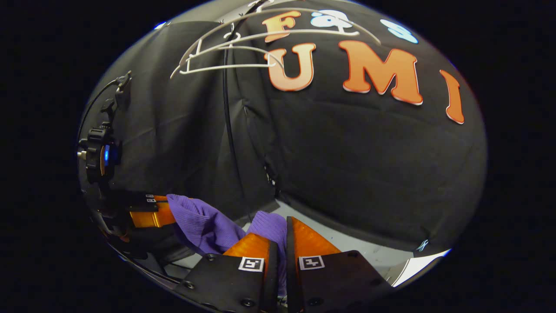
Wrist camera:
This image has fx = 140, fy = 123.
the depth at the grey floor located at column 347, row 243 in cm? No need to be exact. Reply in plain English.
Answer:
78 cm.
How far are the grey floor located at column 347, row 243 and the point at column 376, row 189 from each other in cm? No need to be exact. Reply in plain English.
Answer:
~52 cm
How far off is the point at column 376, row 189 from whoever took this picture in cm? No need to be exact. Reply in plain English.
Answer:
Close to 68 cm.
which is nearer, the point at column 294, row 163 or the point at column 242, row 246
Reply in plain English.
Answer:
the point at column 242, row 246
What's the distance from my viewpoint to the point at column 215, row 135 in cm? No need to be exact. Reply in plain English.
Answer:
88 cm, roughly.
Which is further into the scene, the point at column 263, row 125 or the point at column 355, row 186? Reply in plain English.
Answer:
The farther one is the point at column 263, row 125.
Quick one: depth of the point at column 206, row 134 in cm? No need to be exact. Reply in plain English.
Answer:
About 83 cm.
What's the 3D distance the point at column 355, row 186 to the point at column 294, row 163 in cm? No need to be exact. Reply in plain English.
Answer:
47 cm or so.
